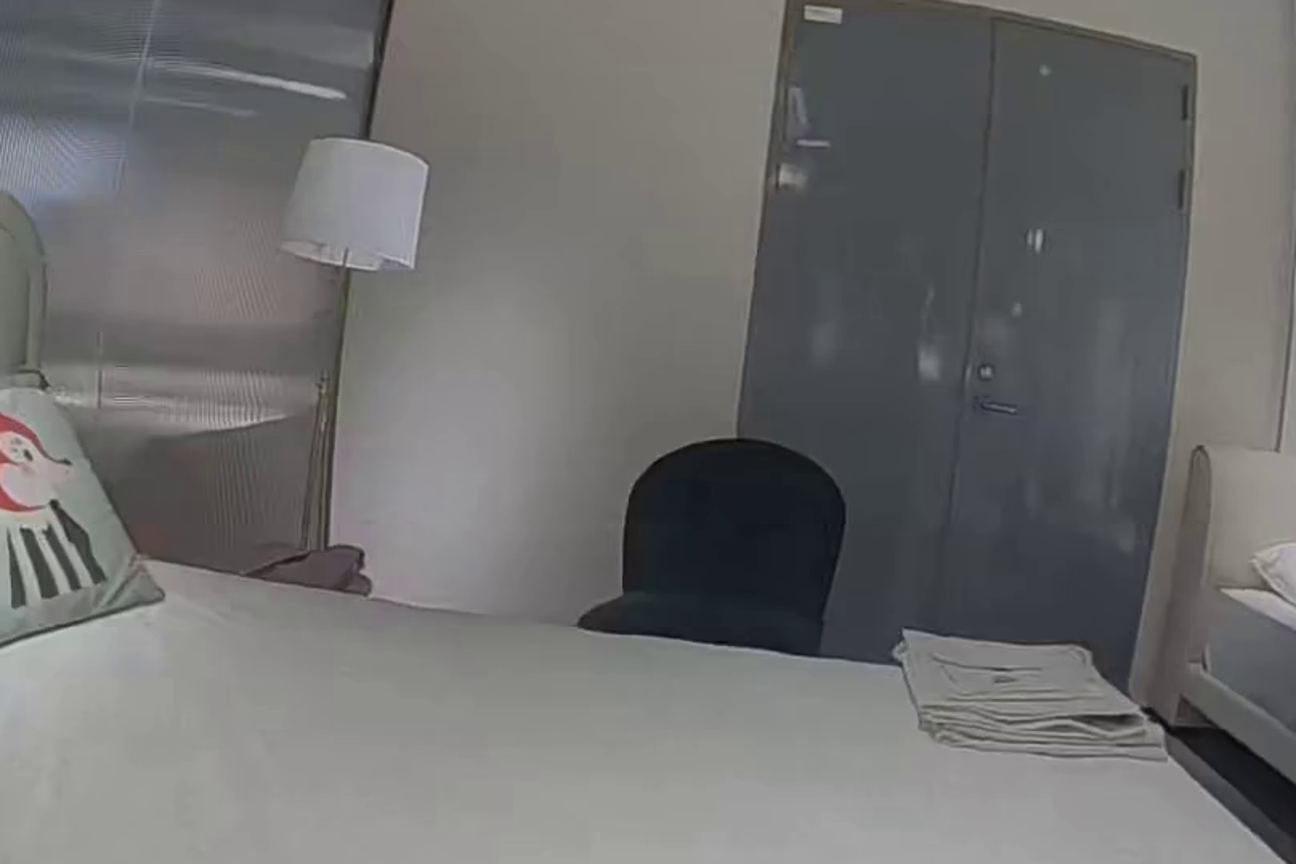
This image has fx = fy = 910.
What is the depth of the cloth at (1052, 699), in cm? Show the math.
Physical size ≈ 29.8 cm
Opposite edges: (908, 685), (1138, 708)
Size in pixels = √((1138 - 908)² + (708 - 685)²) = 231 px
Depth = focal length · physical size / size in pixels = 910 · 29.8 / 231 = 117.4 cm
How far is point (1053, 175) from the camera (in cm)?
273.8
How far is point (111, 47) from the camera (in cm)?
147.0
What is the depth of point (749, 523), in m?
1.99
